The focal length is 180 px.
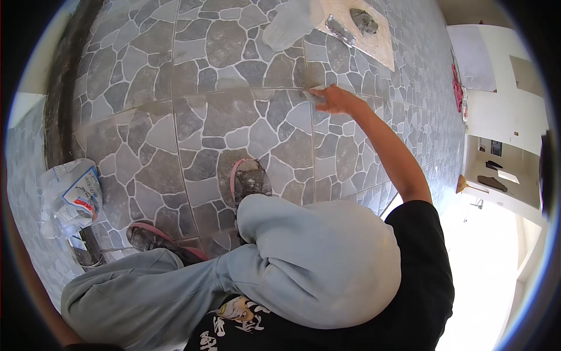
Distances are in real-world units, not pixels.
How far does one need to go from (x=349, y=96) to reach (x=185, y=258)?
0.592 metres

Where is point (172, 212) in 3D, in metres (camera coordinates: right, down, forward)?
(-0.305, 0.104, 0.449)

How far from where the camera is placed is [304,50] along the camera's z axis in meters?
0.481

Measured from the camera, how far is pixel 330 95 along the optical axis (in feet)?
1.353

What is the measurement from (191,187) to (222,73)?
12.75 inches

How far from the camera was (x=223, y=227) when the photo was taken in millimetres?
520

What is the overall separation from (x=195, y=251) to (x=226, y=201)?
0.183 m

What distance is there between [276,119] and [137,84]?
0.425m

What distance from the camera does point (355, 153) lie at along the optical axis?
0.655m

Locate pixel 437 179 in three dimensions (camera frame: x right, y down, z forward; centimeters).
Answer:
(149.3, 3.2, 121.7)

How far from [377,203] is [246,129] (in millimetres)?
718

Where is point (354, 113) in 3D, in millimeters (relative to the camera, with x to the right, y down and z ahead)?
(175, -144, 377)

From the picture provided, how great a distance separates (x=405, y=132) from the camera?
79.1cm

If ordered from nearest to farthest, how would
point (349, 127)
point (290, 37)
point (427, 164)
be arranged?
point (290, 37), point (349, 127), point (427, 164)

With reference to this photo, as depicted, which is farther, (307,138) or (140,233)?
(307,138)

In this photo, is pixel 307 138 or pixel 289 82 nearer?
pixel 289 82

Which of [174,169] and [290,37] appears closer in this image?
[290,37]

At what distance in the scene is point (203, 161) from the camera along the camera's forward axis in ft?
1.495

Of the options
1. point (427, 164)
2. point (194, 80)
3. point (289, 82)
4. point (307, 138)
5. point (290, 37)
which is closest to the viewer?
point (290, 37)

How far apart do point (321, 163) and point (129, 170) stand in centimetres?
60.4

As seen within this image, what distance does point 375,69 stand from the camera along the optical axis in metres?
0.614

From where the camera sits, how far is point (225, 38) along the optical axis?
383 mm

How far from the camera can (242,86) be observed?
443 millimetres
